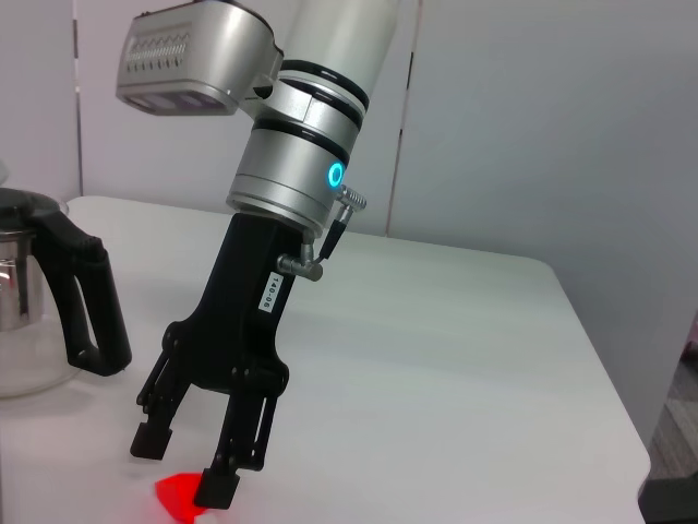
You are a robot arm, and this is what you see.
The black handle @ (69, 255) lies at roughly 16.1 inches from the camera.
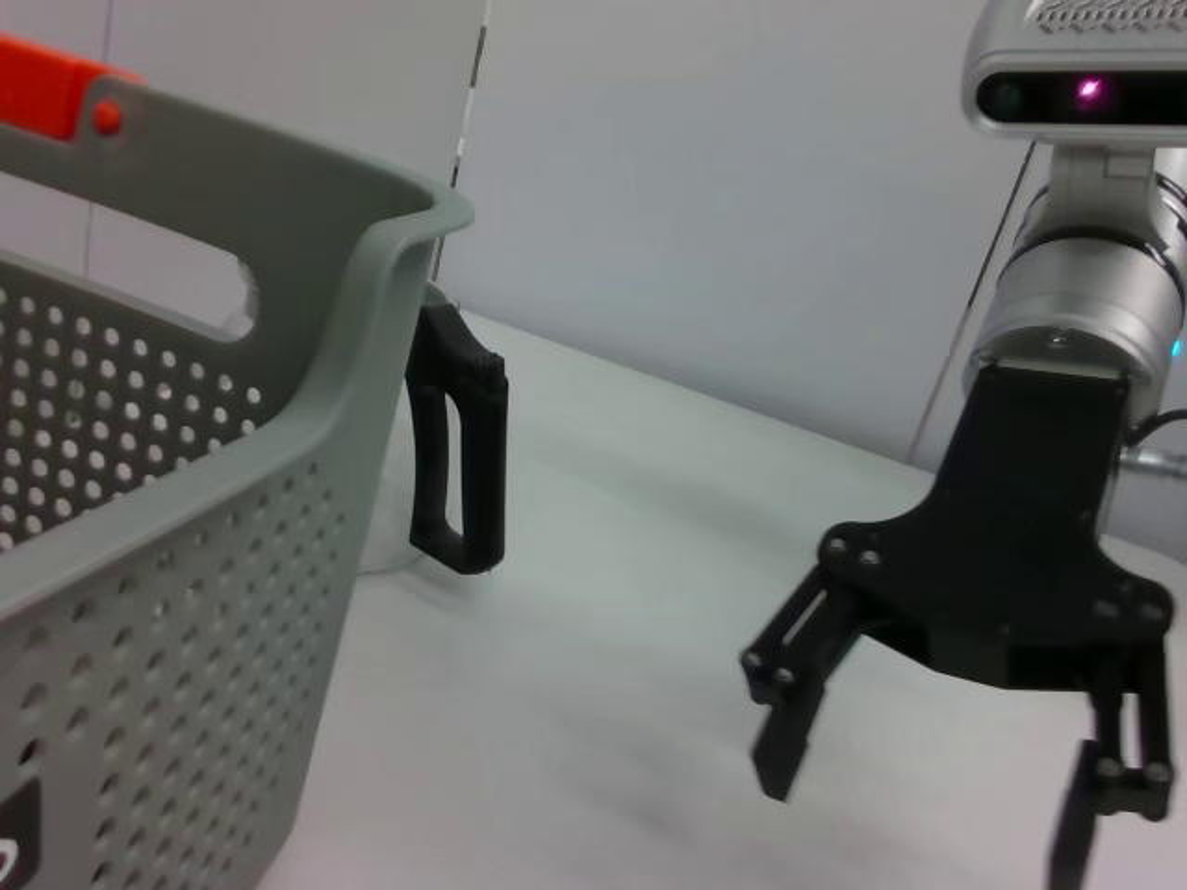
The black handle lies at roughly 17.3 inches from the camera.
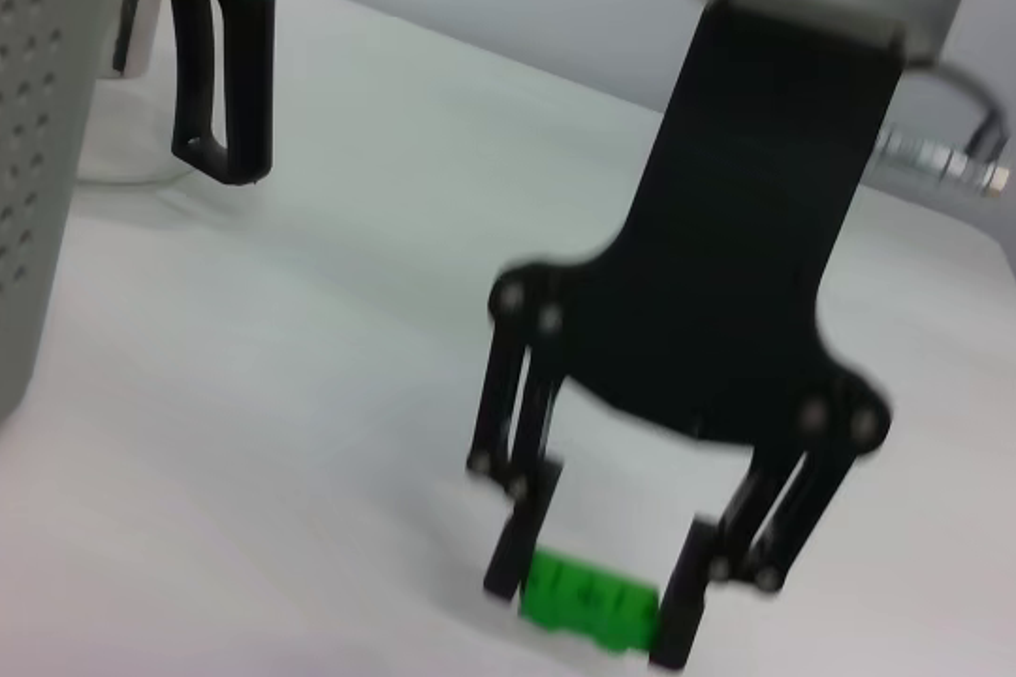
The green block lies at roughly 11.2 inches from the camera.
